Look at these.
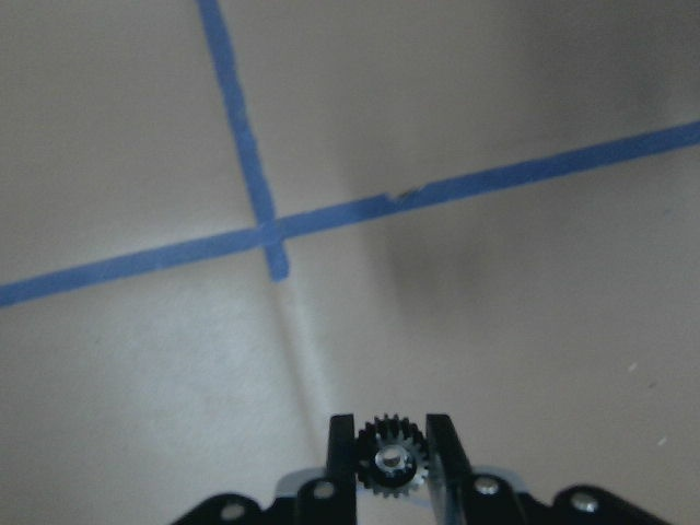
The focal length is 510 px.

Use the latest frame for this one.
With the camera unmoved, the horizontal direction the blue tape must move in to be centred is right.
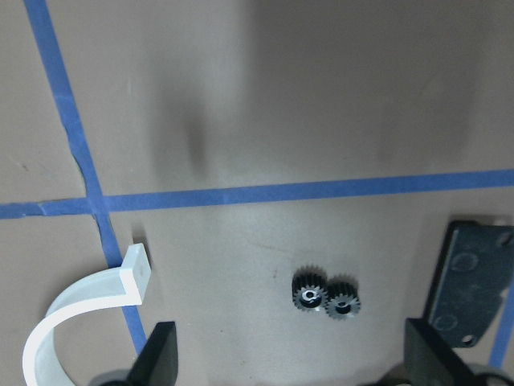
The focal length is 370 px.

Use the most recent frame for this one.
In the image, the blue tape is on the left.
